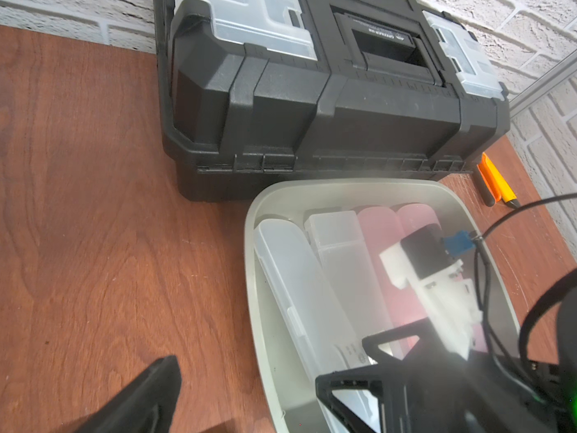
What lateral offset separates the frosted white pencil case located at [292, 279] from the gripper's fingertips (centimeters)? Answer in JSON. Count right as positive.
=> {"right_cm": -1.9}
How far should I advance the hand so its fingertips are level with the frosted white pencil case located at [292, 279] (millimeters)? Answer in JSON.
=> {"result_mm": 171}
